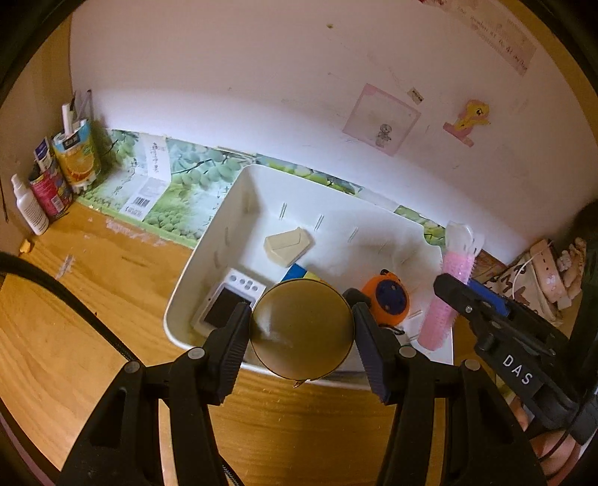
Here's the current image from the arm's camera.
The point at [346, 323] lies at roughly 106 millimetres from the camera.
distance from the point at [365, 343] to the point at [346, 323] is roughly 16 millimetres
As the crow flies, the point at [288, 344] to the point at [379, 72] is 253 millimetres.
The point at [365, 343] is at a depth of 92 millimetres.
